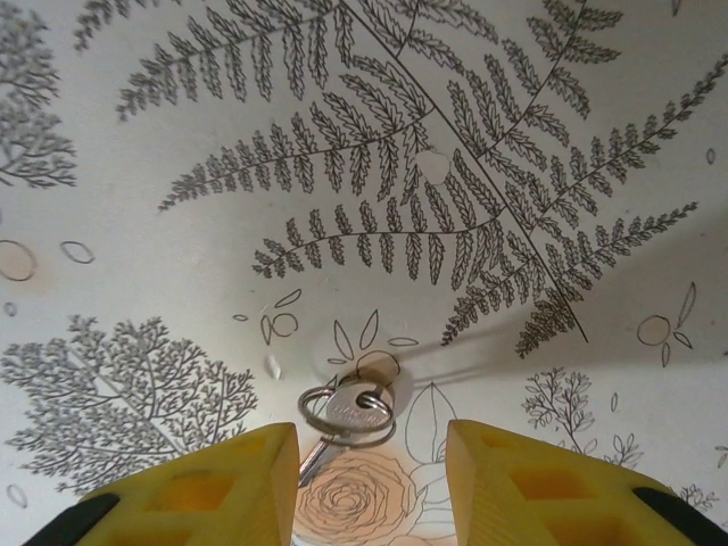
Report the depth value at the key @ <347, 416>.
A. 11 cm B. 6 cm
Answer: A
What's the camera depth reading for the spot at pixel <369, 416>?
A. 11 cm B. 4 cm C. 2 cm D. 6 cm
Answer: A
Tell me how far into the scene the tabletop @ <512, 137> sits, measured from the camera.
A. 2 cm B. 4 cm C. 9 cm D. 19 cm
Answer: C
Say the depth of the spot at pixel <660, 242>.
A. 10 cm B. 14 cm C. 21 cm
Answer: A
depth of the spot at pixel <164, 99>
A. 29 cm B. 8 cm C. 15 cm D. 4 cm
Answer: B
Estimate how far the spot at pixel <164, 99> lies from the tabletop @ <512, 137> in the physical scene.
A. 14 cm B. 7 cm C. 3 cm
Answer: B
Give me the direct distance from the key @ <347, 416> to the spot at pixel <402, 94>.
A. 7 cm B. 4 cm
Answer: A
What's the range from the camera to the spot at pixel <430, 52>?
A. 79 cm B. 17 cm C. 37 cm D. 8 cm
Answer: D
